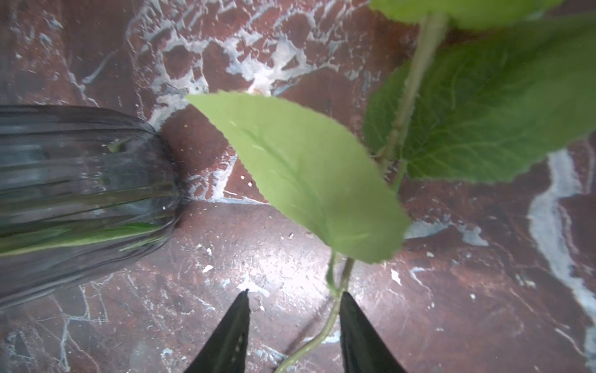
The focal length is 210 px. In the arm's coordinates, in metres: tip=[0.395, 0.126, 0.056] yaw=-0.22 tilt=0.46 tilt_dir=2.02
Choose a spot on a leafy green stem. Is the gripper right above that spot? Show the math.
Leafy green stem: pixel (348, 266)
Spot straight below the gripper: (313, 260)
Gap right in the picture: about 0.022 m
Gap up in the picture: about 0.000 m
Picture right, in the arm's axes = (cos(yaw), sin(yaw)) = (cos(-0.22), sin(-0.22)) = (0.976, -0.218)
Picture up, in the arm's axes = (-sin(yaw), cos(yaw)) = (0.218, 0.976)
Move = gap right * picture right + gap up * picture up = 0.022 * (0.976, -0.218) + 0.000 * (0.218, 0.976) = (0.021, -0.005) m
Goal = tip + move = (0.395, 0.126) + (0.021, -0.005) = (0.416, 0.121) m
Distance to move = sqrt(0.021^2 + (-0.005)^2) = 0.022 m
Lined up (within 0.02 m)? 0.022 >= 0.02, so no
